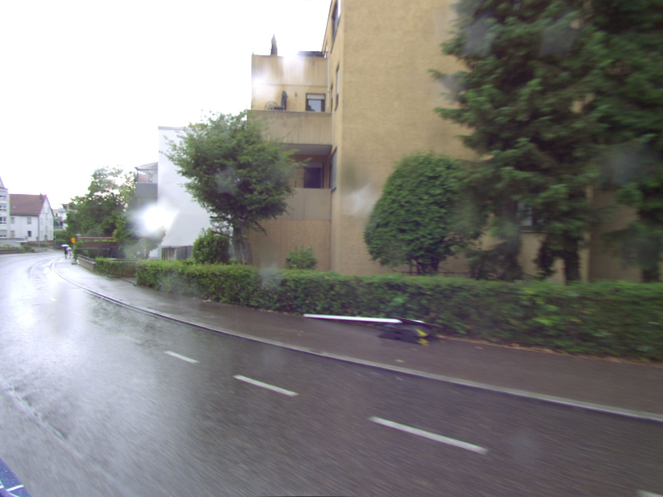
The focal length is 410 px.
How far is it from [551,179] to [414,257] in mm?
3751

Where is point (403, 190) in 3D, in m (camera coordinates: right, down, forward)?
(1.73, -1.35, 10.07)

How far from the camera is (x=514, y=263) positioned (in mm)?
7628

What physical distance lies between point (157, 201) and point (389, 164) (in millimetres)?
27759

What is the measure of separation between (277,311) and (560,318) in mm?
6002

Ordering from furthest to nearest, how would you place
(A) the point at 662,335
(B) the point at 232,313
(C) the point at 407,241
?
(B) the point at 232,313 → (C) the point at 407,241 → (A) the point at 662,335

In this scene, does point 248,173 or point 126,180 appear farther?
point 126,180

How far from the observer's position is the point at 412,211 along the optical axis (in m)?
9.80

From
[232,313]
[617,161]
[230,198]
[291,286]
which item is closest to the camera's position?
[617,161]

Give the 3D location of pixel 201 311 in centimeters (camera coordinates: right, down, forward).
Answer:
(-391, 182, 1220)

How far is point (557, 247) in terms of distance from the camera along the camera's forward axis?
26.5 feet

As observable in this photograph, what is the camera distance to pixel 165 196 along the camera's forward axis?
2967cm

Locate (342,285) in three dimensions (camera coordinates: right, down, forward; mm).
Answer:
(200, 733, 8373)

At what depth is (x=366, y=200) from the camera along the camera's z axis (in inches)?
517

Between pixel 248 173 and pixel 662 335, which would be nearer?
pixel 662 335

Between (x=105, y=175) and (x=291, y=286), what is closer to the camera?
(x=291, y=286)

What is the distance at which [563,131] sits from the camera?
20.8 ft

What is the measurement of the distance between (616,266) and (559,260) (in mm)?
1474

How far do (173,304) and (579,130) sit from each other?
12.1m

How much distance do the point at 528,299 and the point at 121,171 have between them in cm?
7877

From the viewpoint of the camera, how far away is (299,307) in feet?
30.6

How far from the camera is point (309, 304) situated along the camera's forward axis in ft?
29.7

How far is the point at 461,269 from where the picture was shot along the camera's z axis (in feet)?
44.5
